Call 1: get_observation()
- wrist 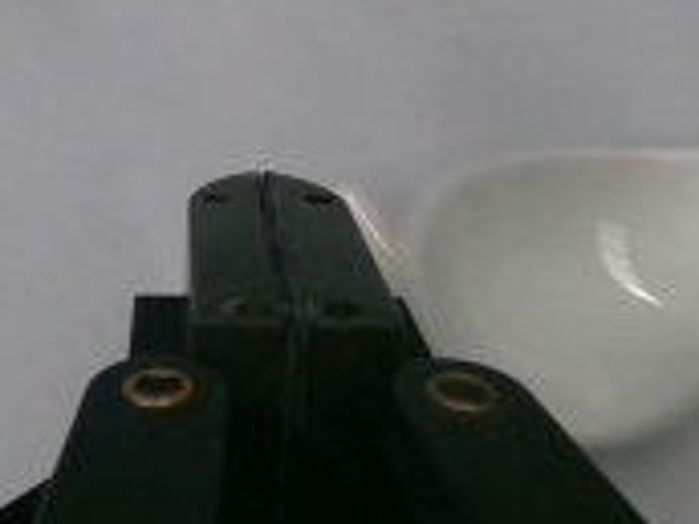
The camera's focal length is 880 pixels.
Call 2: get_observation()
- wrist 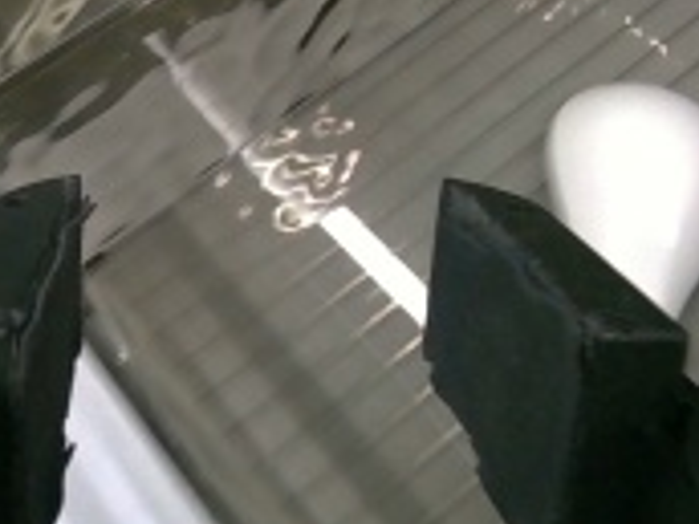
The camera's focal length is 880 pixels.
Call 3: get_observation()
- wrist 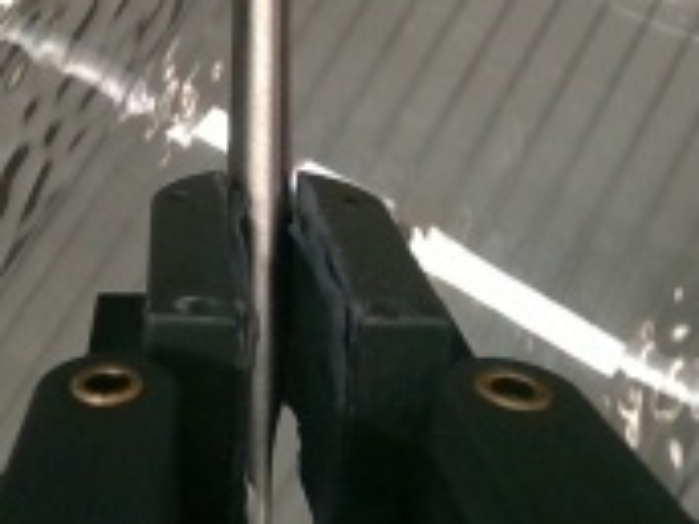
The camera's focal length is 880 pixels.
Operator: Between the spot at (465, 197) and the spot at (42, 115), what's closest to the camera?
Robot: the spot at (42, 115)
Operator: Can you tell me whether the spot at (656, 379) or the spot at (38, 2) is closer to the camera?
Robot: the spot at (38, 2)
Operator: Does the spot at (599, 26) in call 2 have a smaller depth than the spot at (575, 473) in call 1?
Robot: no
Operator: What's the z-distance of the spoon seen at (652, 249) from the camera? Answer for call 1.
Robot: 151 millimetres
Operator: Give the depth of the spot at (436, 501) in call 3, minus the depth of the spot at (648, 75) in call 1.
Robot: -89 millimetres
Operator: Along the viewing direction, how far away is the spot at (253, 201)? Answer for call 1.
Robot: 97 millimetres
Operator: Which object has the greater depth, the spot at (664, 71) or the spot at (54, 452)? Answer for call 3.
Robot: the spot at (664, 71)
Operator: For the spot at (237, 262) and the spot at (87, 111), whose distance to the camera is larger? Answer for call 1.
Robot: the spot at (87, 111)
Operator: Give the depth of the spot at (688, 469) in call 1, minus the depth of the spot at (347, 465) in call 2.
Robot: -65 millimetres
